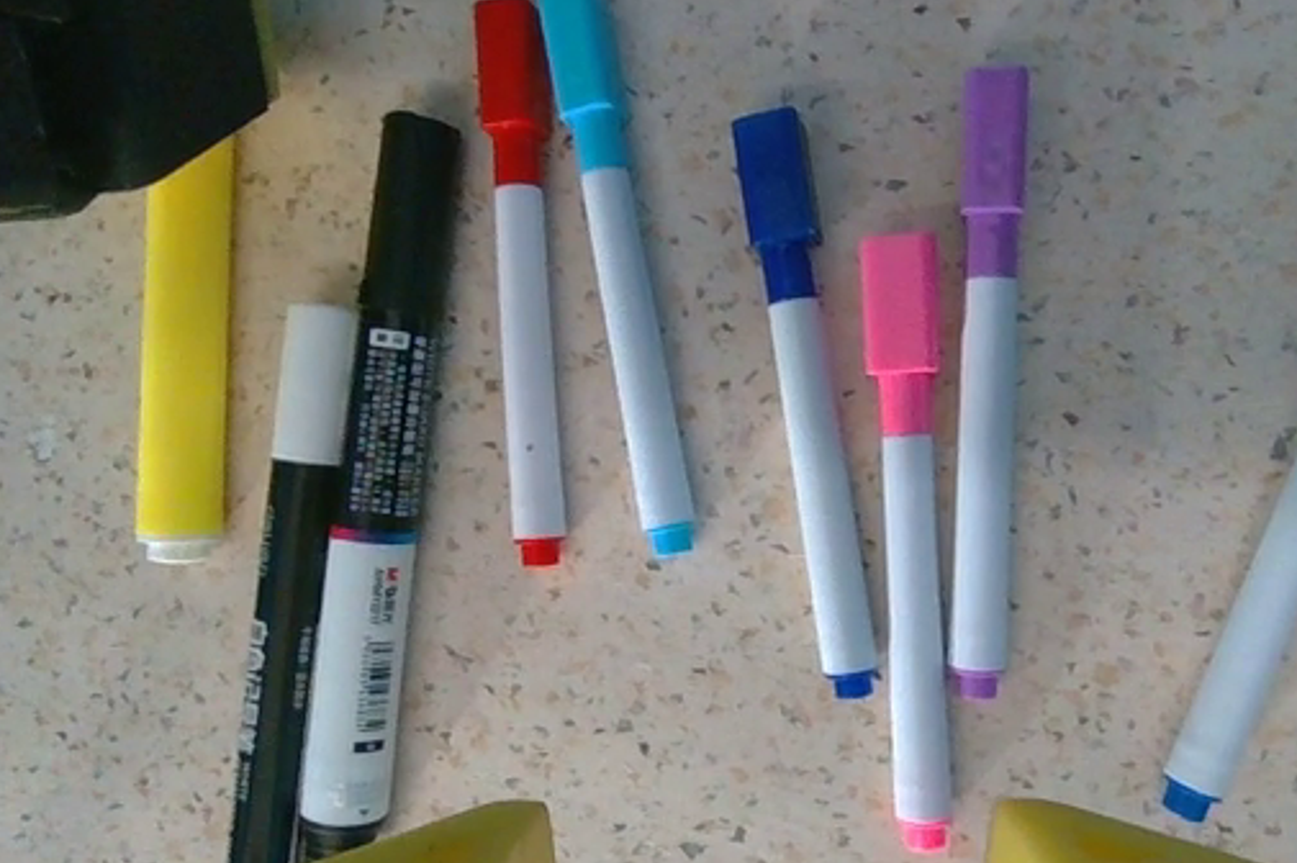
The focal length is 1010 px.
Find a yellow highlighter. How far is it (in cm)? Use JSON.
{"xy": [188, 209], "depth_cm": 20.4}
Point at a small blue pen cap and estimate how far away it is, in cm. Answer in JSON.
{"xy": [776, 178], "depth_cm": 17.5}
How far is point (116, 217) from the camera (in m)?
0.22
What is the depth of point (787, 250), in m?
0.18
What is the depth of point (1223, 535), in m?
0.17
